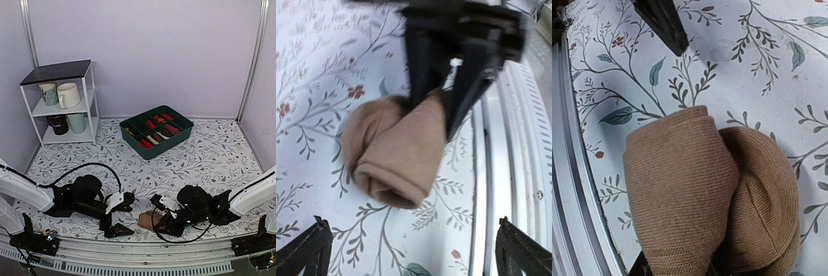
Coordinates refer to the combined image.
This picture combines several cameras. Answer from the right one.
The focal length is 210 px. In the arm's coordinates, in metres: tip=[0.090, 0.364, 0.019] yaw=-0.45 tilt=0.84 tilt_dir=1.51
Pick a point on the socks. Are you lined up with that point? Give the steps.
Socks: at (689, 197)
Spot straight below the gripper: (691, 248)
Offset right in the picture ≈ 0.016 m
Offset up in the picture ≈ 0.027 m
Picture right, in the arm's axes = (cos(yaw), sin(yaw)) = (cos(-0.45), sin(-0.45)) = (0.900, -0.435)
Picture up, in the arm's axes = (-sin(yaw), cos(yaw)) = (0.435, 0.900)
Move = offset right × picture right + offset up × picture up = 0.016 × (0.900, -0.435) + 0.027 × (0.435, 0.900) = (0.026, 0.017) m
Target = tip + move = (0.090, 0.364) + (0.026, 0.017) = (0.116, 0.381) m
Length of the move = √(0.026² + 0.017²) = 0.031 m
Lined up (within 0.02 m)? 0.031 ≥ 0.02, so no
